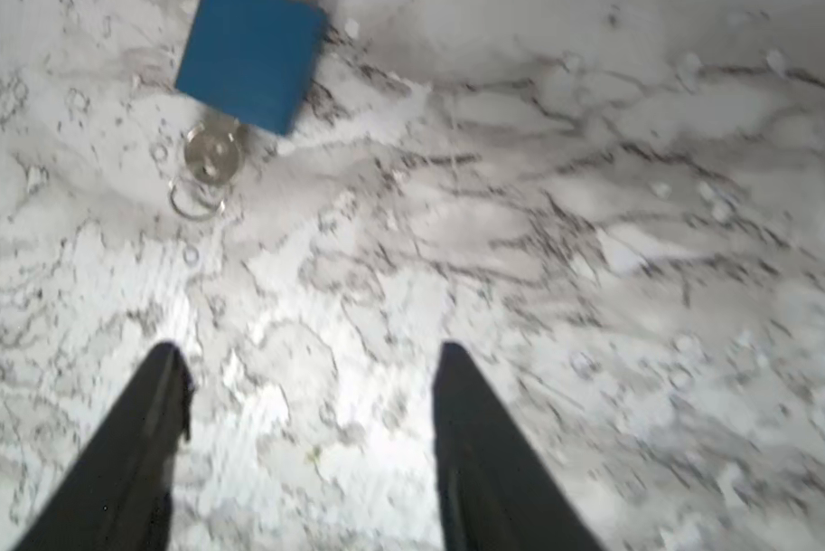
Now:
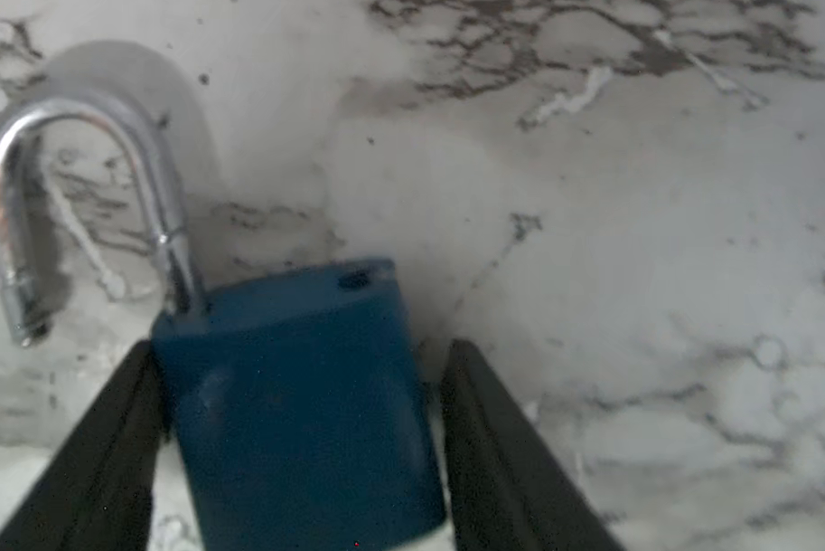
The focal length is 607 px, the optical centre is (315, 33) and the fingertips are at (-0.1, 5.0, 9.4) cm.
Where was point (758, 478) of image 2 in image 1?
[564, 141]
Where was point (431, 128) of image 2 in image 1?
out of view
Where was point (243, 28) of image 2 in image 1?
out of view
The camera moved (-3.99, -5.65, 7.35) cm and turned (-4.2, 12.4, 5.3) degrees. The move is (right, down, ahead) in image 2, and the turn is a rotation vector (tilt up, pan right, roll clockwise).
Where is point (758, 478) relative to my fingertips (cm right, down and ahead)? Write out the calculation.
In image 1: (564, 141)
Lens distortion: small
With the camera's turn undone = (564, 141) rotated by (4.2, -12.4, -5.3) degrees = (426, 74)
Parallax in y = 74 - 478 = -404 px
Pixels from centre = 74 - 33 = 41 px
Depth = (focal length * move down - pixels from centre * move ahead) / parallax = (607 * (-5.65) - 41 * 7.35) / (-404) = (-3429.55 - 301.35) / (-404) = -3730.9 / (-404) = 9.2 cm
Right of the camera: about 6.8 cm
Down from the camera: about 6.3 cm
From the fingertips = (right, down, depth) - fingertips = (6.8, 6.3, 9.2) - (-0.1, 5.0, 9.4) = (6.9, 1.3, -0.2) cm
Between the fingers? no
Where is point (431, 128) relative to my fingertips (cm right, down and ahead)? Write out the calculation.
In image 1: out of view, so can't triangulate
Estimated depth: about 9.6 cm
Right of the camera = (x - centre x) * depth / focal length = (431 - 315) * 9.6 / 607 = 1.8 cm
Down from the camera = (y - centre y) * depth / focal length = (128 - 33) * 9.6 / 607 = 1.5 cm
From the fingertips = (right, down, depth) - fingertips = (1.8, 1.5, 9.6) - (-0.1, 5.0, 9.4) = (1.9, -3.5, 0.2) cm
Between the fingers? no
